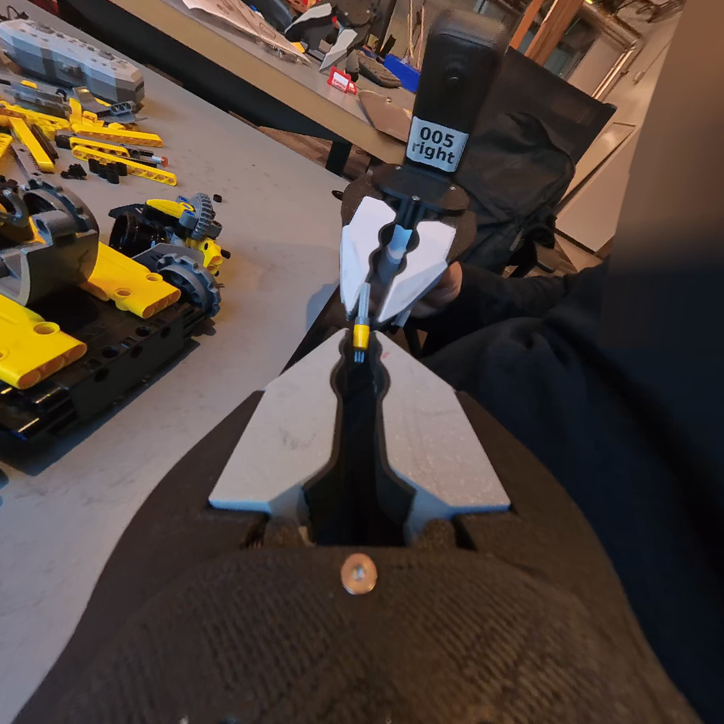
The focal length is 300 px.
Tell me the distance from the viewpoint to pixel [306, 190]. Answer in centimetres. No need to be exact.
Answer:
~40 centimetres
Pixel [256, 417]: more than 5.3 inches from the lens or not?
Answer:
no
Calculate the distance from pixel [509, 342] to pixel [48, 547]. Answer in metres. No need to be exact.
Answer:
~0.23 metres
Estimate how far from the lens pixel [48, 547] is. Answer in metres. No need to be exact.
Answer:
~0.10 metres
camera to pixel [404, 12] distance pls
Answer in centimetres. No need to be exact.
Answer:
~424 centimetres
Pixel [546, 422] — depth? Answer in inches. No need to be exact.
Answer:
~5 inches
